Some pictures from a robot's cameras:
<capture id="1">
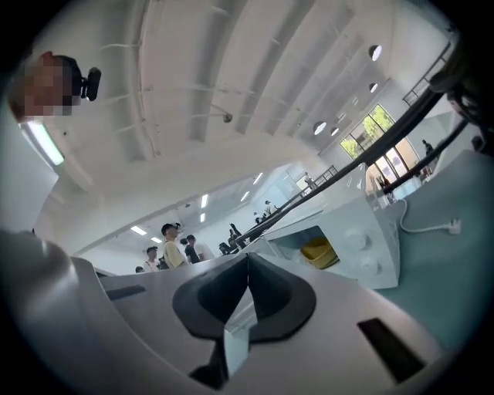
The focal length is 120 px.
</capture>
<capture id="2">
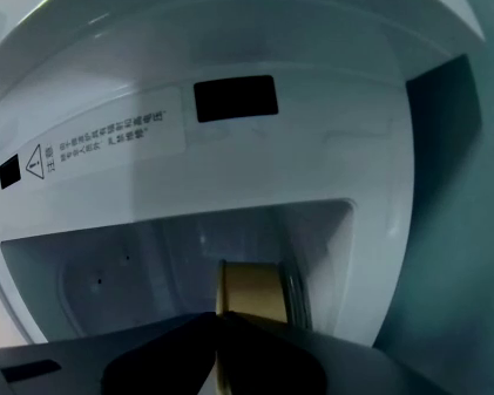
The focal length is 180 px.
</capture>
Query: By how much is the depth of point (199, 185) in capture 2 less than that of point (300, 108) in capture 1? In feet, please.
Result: 11.0 ft
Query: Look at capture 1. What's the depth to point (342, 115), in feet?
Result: around 11.9 ft
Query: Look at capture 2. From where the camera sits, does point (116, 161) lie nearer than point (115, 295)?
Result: yes
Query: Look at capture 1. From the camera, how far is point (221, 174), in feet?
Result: around 8.7 ft
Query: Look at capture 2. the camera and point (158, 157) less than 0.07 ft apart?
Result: no
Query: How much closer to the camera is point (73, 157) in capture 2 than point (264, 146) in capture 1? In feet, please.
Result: 12.1 ft
